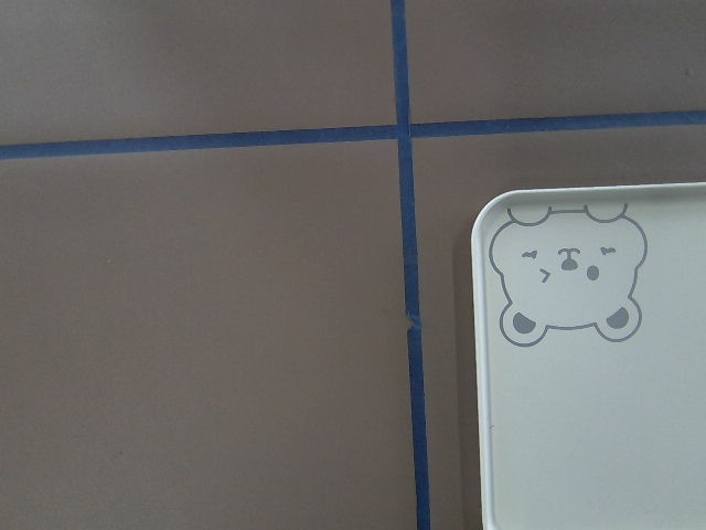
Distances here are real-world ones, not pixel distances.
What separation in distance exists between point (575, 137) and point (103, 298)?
0.355m

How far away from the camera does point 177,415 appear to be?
367mm

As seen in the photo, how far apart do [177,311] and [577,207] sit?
0.295 metres

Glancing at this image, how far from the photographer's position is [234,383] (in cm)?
36.7

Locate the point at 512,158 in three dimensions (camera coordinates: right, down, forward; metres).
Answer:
(0.113, -0.078, 0.366)

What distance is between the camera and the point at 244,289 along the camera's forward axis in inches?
14.41

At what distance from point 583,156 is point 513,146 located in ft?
0.165

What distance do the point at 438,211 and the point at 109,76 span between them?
0.825ft

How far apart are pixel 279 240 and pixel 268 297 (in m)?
0.042

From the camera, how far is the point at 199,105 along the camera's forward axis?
0.363 metres

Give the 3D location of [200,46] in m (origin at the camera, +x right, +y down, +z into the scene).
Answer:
(-0.108, -0.156, 0.361)

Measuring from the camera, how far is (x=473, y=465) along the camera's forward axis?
0.371 m

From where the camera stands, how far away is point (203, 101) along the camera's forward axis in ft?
1.189

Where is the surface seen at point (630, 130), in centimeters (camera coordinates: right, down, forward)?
(19.8, -9.8, 36.7)

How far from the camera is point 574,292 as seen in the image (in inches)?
14.48

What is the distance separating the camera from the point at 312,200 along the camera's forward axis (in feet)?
1.197

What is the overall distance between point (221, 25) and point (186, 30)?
24 millimetres

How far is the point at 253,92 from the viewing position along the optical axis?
36.3 centimetres
